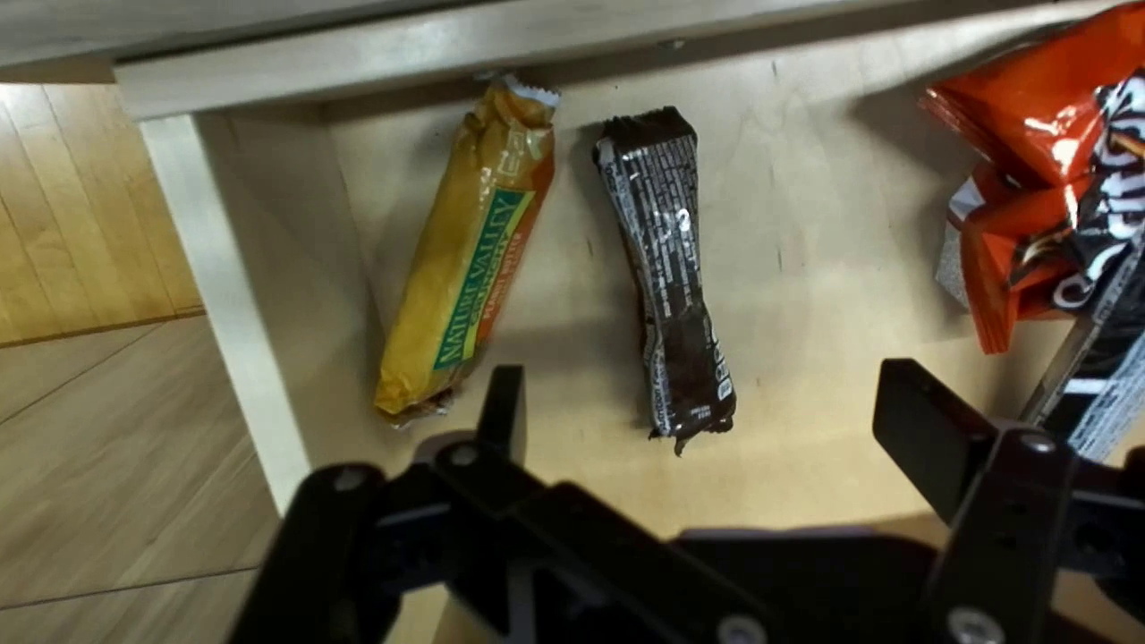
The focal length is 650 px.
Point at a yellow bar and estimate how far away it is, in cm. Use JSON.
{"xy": [470, 258], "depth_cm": 21.2}
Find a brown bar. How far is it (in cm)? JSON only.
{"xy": [672, 286], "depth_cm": 20.0}
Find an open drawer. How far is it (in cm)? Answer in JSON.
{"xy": [286, 267], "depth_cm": 18.3}
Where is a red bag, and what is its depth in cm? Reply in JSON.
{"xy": [1042, 112], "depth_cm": 19.4}
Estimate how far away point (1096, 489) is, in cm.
10.7
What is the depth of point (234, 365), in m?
0.167
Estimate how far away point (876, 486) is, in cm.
29.4
